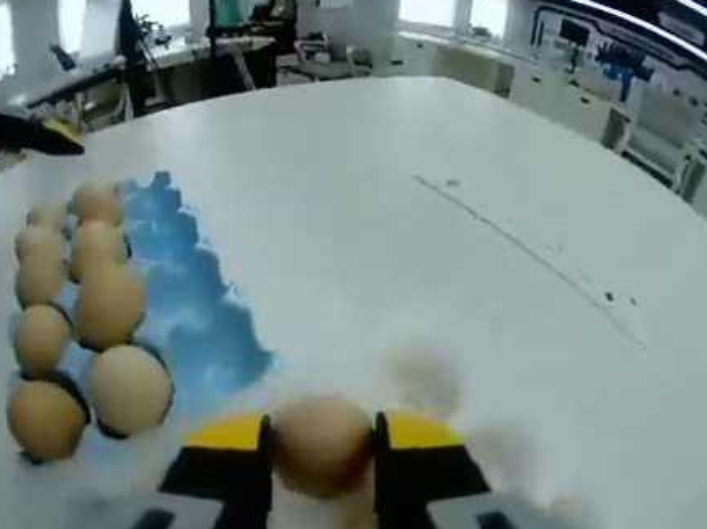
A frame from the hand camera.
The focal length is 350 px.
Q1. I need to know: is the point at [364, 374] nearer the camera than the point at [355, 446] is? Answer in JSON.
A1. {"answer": false}

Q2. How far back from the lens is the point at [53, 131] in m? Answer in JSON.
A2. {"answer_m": 0.204}

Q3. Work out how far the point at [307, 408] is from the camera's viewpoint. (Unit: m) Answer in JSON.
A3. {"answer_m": 0.114}

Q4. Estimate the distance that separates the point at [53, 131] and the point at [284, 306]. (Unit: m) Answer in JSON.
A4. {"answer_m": 0.272}

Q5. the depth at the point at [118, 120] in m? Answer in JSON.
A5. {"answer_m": 1.548}

